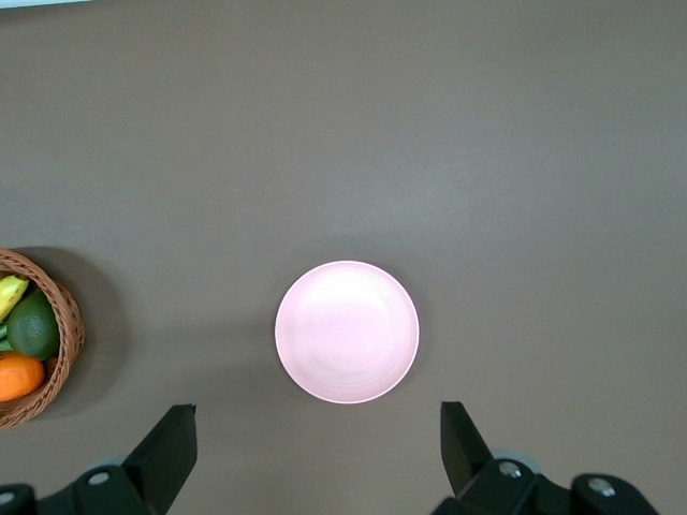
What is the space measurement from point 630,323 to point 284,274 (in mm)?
494

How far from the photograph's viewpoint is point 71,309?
567mm

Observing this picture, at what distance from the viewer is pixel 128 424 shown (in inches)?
23.60

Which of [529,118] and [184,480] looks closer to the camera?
[184,480]

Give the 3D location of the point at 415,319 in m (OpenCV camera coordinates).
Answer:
(0.095, 0.082, 0.567)

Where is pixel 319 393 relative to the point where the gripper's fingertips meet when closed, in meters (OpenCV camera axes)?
(-0.026, 0.125, 0.408)

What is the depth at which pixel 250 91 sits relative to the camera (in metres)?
0.59

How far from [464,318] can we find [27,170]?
2.183ft

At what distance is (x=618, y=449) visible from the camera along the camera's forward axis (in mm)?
584

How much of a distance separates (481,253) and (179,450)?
51.7cm

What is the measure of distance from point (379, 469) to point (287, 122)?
1.681 feet

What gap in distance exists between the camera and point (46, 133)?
0.60 metres

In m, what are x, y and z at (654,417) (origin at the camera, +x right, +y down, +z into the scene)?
(0.436, 0.225, 0.583)

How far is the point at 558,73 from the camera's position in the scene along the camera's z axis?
0.58 meters

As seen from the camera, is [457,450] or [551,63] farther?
[551,63]

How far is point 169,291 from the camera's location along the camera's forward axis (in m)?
0.60

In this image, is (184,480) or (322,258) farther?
(322,258)

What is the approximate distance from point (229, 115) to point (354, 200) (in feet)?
0.71

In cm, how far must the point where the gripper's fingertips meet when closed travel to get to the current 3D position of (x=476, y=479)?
7.2

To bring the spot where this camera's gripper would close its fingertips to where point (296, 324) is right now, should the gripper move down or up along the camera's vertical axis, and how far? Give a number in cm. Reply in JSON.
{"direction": "down", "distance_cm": 3.2}

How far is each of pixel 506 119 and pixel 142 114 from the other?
1.702 feet

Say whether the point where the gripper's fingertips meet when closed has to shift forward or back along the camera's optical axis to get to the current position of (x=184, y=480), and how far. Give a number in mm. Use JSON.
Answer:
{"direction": "back", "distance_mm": 28}

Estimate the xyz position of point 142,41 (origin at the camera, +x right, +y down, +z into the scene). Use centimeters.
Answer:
(-29.3, -31.4, 59.2)

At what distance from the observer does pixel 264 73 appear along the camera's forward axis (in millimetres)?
588

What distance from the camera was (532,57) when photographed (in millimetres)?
579
